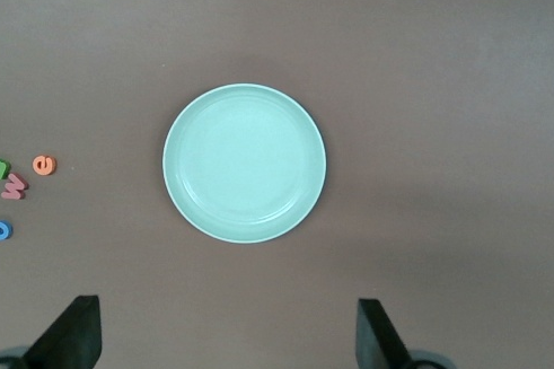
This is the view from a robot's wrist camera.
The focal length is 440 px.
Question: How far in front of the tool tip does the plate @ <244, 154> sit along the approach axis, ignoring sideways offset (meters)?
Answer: about 0.391 meters

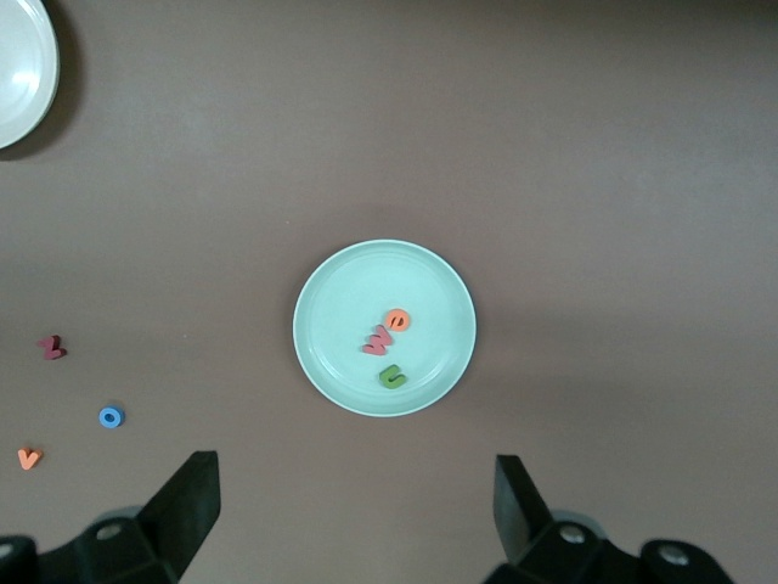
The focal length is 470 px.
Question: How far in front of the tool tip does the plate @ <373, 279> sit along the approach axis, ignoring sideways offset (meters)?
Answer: about 0.362 meters

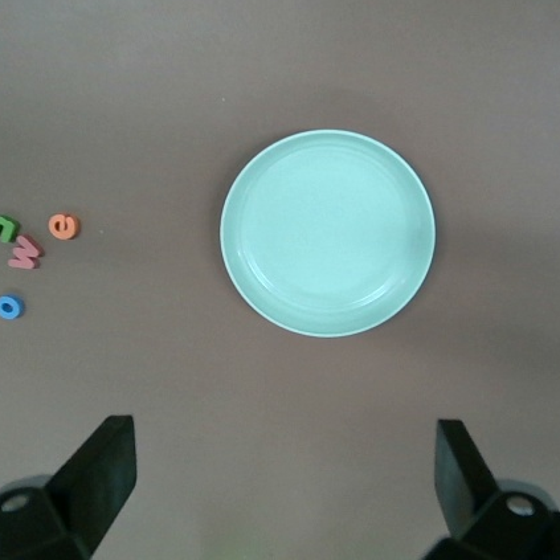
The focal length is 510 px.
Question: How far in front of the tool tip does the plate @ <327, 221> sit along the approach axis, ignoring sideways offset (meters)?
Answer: about 0.334 meters

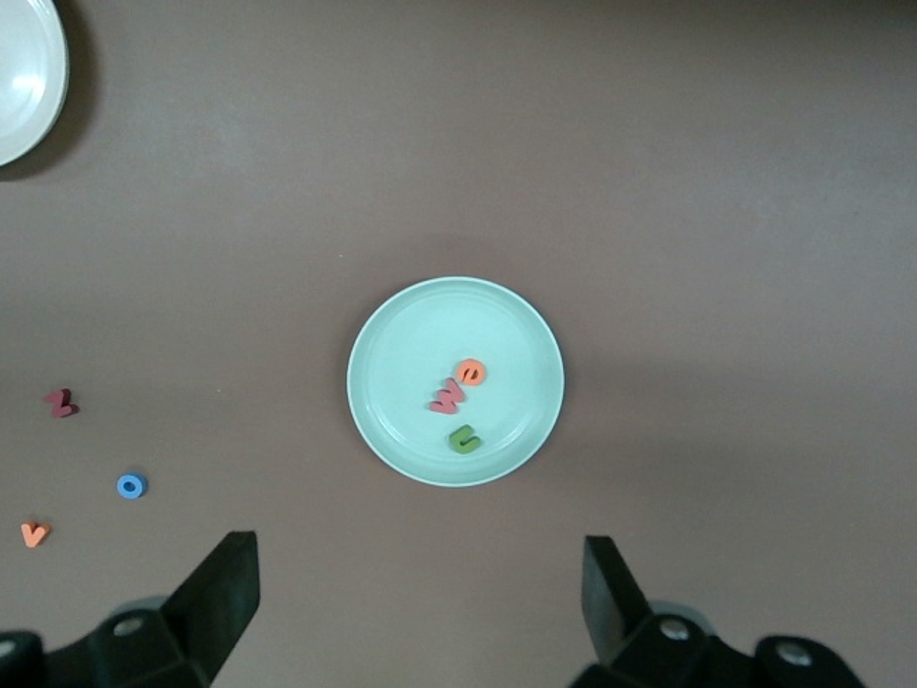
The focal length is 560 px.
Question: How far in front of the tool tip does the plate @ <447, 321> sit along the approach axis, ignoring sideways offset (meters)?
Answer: about 0.359 meters

